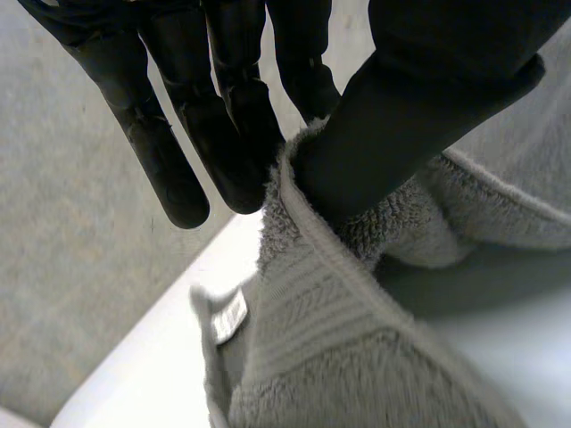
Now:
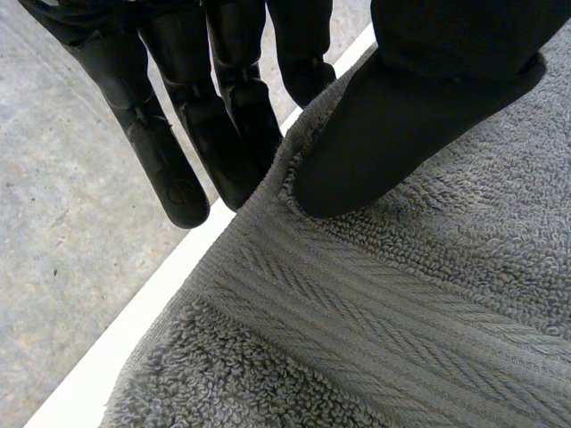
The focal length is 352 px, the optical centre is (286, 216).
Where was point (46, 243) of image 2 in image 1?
[147, 207]
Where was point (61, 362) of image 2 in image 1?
[155, 289]
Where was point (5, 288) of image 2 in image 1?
[122, 236]
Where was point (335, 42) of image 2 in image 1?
hidden
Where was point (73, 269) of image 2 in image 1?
[164, 226]
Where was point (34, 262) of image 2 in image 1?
[139, 219]
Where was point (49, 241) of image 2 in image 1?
[148, 205]
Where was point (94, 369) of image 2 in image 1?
[178, 296]
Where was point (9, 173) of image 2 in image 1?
[124, 156]
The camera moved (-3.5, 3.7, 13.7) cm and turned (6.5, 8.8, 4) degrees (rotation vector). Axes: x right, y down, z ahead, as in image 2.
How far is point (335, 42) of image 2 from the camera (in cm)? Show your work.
In image 1: hidden, so can't triangulate
Depth by eye ≈ 78.0 cm
